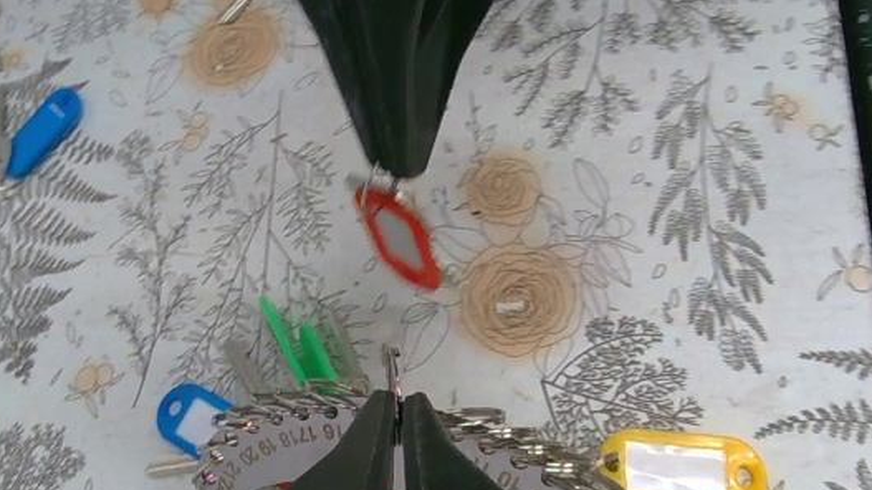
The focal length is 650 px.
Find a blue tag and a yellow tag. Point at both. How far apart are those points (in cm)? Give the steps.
Blue tag: at (189, 406), depth ≈ 22.7 cm
Yellow tag: at (682, 472), depth ≈ 18.0 cm
Offset across the image ≈ 15.5 cm
Depth offset = 22.7 - 18.0 = 4.7 cm
Total distance = sqrt(offset across the image^2 + depth offset^2) = sqrt(15.5^2 + 4.7^2) = 16.2 cm
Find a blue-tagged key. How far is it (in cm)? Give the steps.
Position in the image: (57, 116)
Opposite edges: (7, 172), (77, 95)
Span in pixels = sqrt((77 - 7)^2 + (172 - 95)^2) = 104 px
Real span ≈ 4.6 cm
Distance = focal length * real span / span in pixels = 650 * 4.6 / 104 = 28.7 cm
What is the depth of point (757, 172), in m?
0.209
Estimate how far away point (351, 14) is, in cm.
10.8
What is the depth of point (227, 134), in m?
0.263
